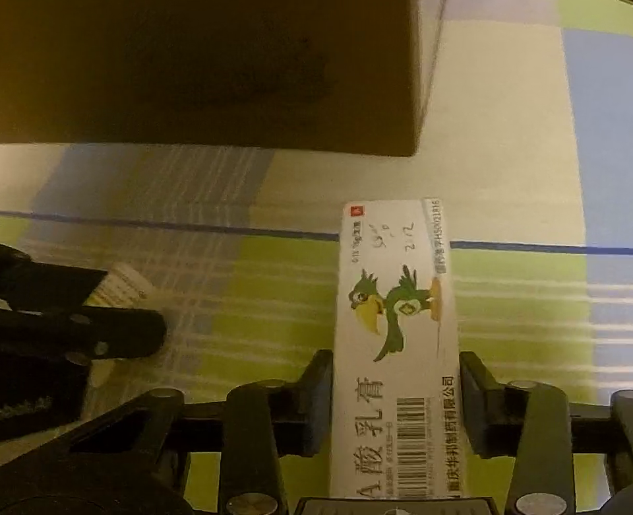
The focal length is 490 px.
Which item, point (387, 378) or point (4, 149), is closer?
point (387, 378)

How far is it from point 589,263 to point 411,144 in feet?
0.310

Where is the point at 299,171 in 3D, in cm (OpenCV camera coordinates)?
(-0.9, -4.1, 23.1)

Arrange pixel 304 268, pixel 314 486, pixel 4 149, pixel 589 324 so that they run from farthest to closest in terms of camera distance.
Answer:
pixel 4 149
pixel 304 268
pixel 589 324
pixel 314 486

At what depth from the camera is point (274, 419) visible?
0.095 metres

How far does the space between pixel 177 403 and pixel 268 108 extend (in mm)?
159

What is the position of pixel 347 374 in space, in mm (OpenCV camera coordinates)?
(8, 32, 131)

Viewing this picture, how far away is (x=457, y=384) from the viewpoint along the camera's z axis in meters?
0.123

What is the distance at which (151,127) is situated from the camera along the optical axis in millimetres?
250

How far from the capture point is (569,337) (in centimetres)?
16.3

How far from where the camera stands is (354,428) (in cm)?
12.3

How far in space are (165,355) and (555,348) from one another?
15.1 centimetres

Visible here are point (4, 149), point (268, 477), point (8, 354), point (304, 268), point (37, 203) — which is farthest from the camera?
point (4, 149)

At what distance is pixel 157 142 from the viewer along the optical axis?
262 mm

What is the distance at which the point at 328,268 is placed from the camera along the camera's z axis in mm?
200

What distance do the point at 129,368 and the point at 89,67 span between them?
0.147 m

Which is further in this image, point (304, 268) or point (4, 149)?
point (4, 149)

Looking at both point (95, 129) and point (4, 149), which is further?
point (4, 149)

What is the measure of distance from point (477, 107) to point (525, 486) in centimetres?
21.4

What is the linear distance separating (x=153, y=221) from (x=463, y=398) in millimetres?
172

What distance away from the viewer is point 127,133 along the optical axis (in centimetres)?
26.0

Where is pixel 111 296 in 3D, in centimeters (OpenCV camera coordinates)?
(-8.3, 1.6, 18.6)

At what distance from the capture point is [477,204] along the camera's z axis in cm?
20.3
